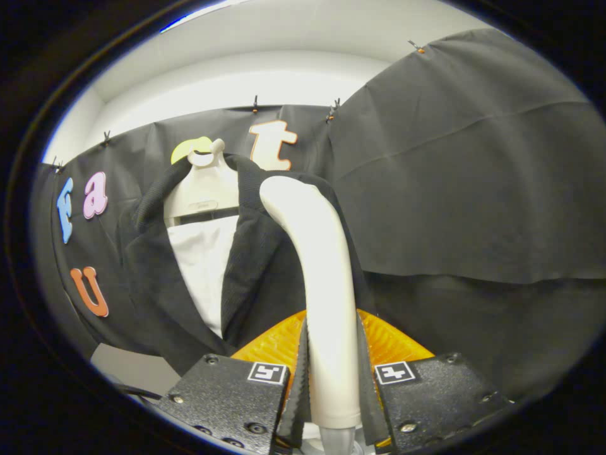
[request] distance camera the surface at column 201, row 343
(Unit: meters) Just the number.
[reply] 0.22
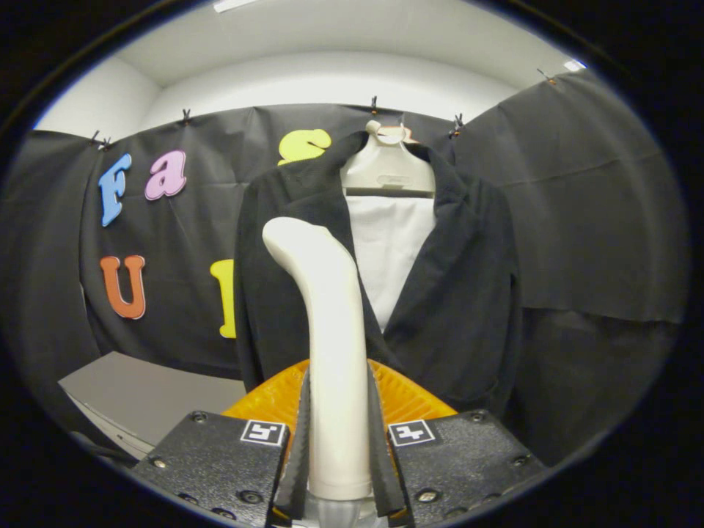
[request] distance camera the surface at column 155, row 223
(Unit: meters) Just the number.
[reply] 0.63
